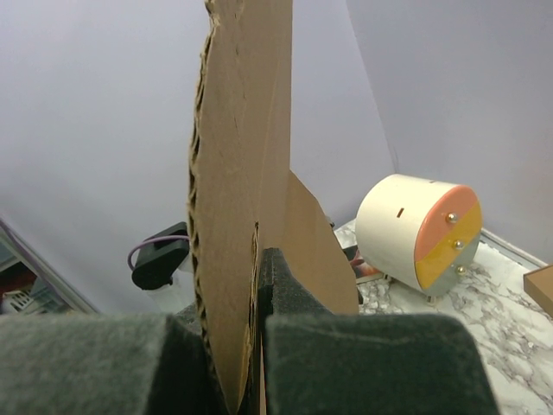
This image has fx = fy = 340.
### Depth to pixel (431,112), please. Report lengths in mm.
Its depth is about 843 millimetres.

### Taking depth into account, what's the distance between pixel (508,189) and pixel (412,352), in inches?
About 34.5 inches apart.

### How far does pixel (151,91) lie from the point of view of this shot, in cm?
82.1 centimetres, roughly.

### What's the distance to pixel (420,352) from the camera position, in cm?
Close to 3.2 centimetres.

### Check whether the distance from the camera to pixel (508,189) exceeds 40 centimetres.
yes

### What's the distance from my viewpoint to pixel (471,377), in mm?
About 31 millimetres.

